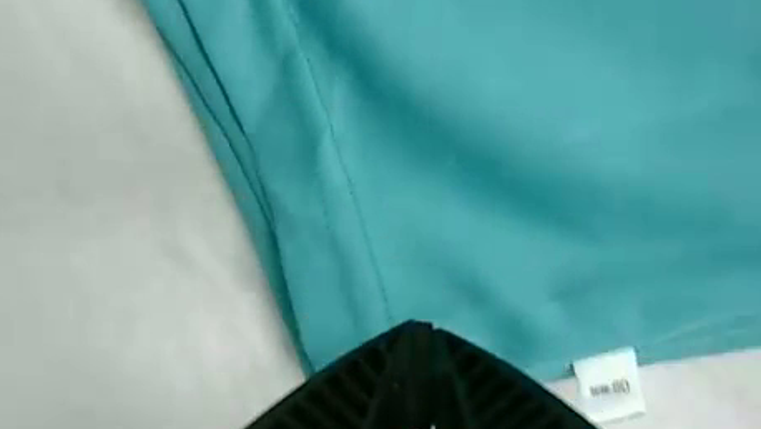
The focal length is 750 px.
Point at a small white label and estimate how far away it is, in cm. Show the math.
Pixel: (607, 388)
Endpoints: (579, 394), (639, 379)
Span in the image = √((639 - 579)² + (394 - 379)²) = 62 px
True span ≈ 1.5 cm
Distance from the camera = focal length · true span / span in the image = 750 · 1.5 / 62 = 18.1 cm
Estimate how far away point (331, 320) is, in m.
0.178
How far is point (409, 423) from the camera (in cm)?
11.6
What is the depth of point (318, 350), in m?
0.179
